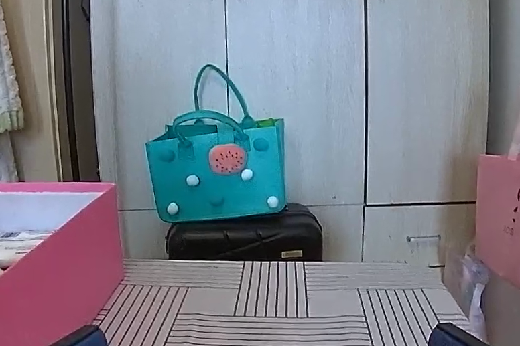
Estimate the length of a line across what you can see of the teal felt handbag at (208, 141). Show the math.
Real size ≈ 29.1 cm
Endpoints: (146, 147), (283, 135)
Size in the image = √((283 − 146)² + (147 − 135)²) = 138 px
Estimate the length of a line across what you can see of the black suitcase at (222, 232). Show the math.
Real size ≈ 33.4 cm
Endpoints: (167, 232), (321, 232)
Size in the image = 321 − 167 = 154 px
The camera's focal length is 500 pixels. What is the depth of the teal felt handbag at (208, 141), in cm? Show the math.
Depth = focal length × real size / size in the image = 500 × 29.1 / 138 = 105.4 cm
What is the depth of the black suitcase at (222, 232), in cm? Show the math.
Depth = focal length × real size / size in the image = 500 × 33.4 / 154 = 108.4 cm
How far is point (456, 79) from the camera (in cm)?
117.7
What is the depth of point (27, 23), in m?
1.20
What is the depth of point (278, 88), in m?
1.18
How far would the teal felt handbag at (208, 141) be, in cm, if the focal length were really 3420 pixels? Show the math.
Depth = focal length × real size / size in the image = 3420 × 29.1 / 138 = 721.2 cm
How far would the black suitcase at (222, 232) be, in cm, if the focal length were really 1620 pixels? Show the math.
Depth = focal length × real size / size in the image = 1620 × 33.4 / 154 = 351.4 cm
